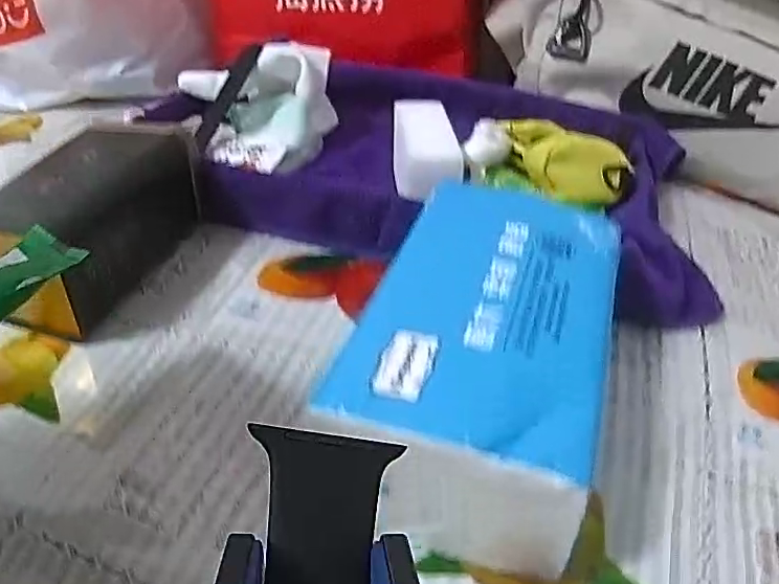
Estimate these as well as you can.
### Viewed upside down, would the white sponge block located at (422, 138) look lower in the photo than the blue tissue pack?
yes

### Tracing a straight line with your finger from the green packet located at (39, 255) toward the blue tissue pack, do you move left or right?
right

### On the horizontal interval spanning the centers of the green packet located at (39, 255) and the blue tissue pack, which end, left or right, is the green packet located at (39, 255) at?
left

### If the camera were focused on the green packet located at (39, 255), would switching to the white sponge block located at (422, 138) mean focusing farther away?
yes

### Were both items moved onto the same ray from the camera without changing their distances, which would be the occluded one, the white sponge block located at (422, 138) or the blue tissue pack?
the white sponge block

